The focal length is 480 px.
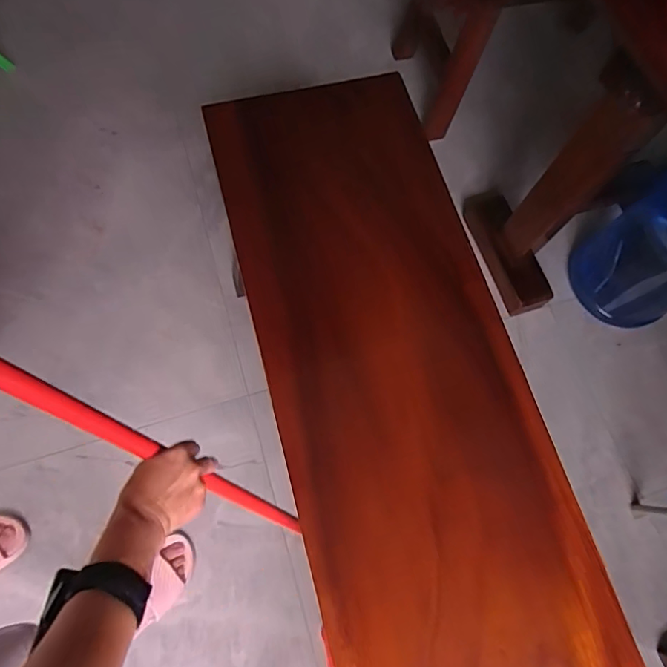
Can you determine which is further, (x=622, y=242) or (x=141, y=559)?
(x=622, y=242)

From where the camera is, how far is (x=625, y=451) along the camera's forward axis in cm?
117.3

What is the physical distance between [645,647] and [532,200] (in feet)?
3.167

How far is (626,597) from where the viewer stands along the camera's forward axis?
107.8cm

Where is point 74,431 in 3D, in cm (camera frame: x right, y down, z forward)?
(-59.2, 21.9, 113.3)

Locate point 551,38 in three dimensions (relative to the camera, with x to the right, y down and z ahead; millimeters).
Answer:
(641, -871, 1362)

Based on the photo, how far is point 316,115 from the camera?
90.7cm

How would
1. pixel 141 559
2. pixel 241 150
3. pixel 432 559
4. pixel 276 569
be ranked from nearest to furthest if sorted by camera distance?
pixel 141 559
pixel 432 559
pixel 241 150
pixel 276 569

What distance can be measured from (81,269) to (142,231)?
7.74 inches

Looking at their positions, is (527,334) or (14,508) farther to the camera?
(527,334)

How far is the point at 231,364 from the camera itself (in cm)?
121.7

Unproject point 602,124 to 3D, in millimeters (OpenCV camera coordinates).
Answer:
(465, -364, 810)

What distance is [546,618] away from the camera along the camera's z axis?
63.7 centimetres

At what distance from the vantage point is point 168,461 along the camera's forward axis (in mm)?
503

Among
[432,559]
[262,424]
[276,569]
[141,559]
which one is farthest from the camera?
[262,424]

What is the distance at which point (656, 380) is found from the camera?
1.227m

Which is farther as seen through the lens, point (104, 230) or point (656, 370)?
point (104, 230)

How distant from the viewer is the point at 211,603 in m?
1.013

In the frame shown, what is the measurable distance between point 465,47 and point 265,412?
3.582 feet

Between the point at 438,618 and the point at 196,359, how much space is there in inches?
32.03

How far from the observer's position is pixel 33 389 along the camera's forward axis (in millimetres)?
407

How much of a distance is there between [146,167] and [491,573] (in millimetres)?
1423

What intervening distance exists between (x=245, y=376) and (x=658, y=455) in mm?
1010
